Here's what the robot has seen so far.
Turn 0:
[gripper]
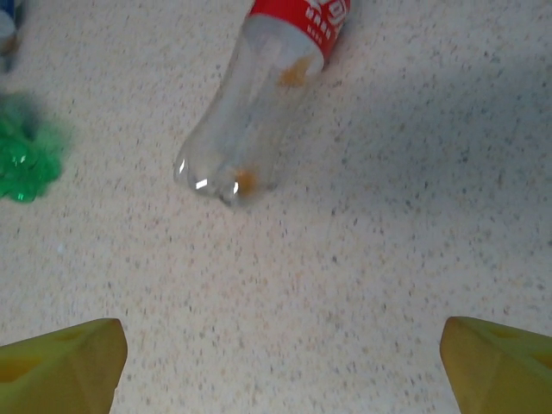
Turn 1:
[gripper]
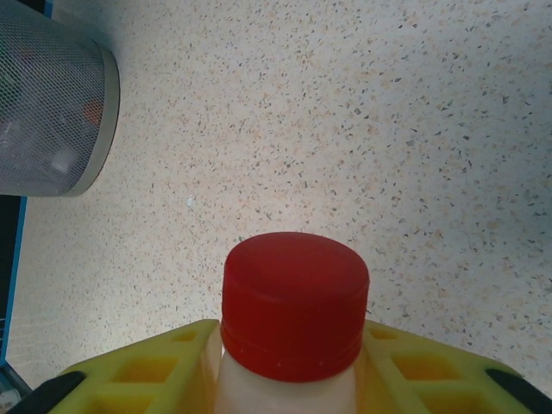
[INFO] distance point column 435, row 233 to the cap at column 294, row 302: 135 millimetres.
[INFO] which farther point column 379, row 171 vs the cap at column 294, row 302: Point column 379, row 171.
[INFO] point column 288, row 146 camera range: 238 millimetres.
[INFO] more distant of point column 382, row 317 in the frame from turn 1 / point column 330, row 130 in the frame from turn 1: Point column 330, row 130 in the frame from turn 1.
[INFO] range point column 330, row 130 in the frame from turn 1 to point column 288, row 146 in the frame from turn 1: 34 millimetres.
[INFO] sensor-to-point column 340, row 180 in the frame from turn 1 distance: 211 millimetres.
